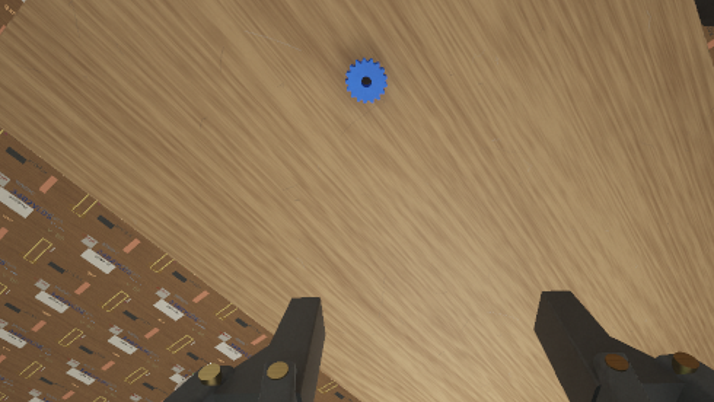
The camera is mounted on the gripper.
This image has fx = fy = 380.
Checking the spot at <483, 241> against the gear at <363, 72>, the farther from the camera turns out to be the spot at <483, 241>.
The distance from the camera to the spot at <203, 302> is 159.8 centimeters.
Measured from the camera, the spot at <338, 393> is 185.4 centimeters away.
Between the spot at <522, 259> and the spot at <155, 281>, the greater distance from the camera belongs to the spot at <155, 281>.
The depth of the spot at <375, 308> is 42.6 centimeters.
